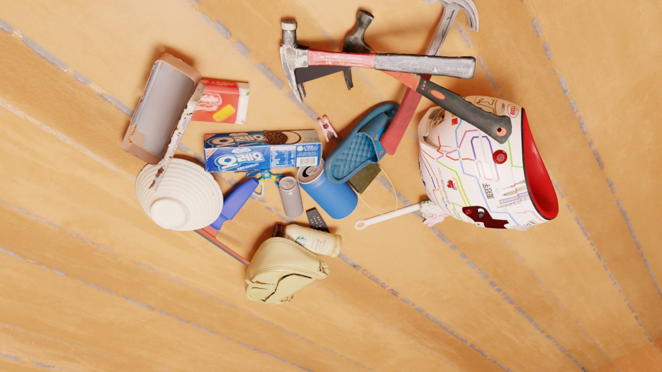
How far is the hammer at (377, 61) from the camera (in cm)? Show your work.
Opposite edges: (282, 37), (473, 76)
Real span across the view ≈ 33.0 cm
Span in the image = sqrt((473 - 282)^2 + (76 - 37)^2) = 195 px
Focal length ≈ 470 px
Distance = focal length * real span / span in the image = 470 * 33.0 / 195 = 79.5 cm
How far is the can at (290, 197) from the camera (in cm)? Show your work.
Opposite edges: (285, 176), (296, 218)
Real span across the view ≈ 9.5 cm
Span in the image = sqrt((296 - 285)^2 + (218 - 176)^2) = 43 px
Distance = focal length * real span / span in the image = 470 * 9.5 / 43 = 103.8 cm
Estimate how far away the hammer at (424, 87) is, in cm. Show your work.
Opposite edges: (353, 30), (511, 123)
Real span across the view ≈ 32.4 cm
Span in the image = sqrt((511 - 353)^2 + (123 - 30)^2) = 183 px
Distance = focal length * real span / span in the image = 470 * 32.4 / 183 = 83.2 cm
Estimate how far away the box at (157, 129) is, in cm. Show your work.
Opposite edges: (200, 75), (149, 187)
Real span across the view ≈ 20.7 cm
Span in the image = sqrt((200 - 149)^2 + (187 - 75)^2) = 123 px
Distance = focal length * real span / span in the image = 470 * 20.7 / 123 = 79.1 cm
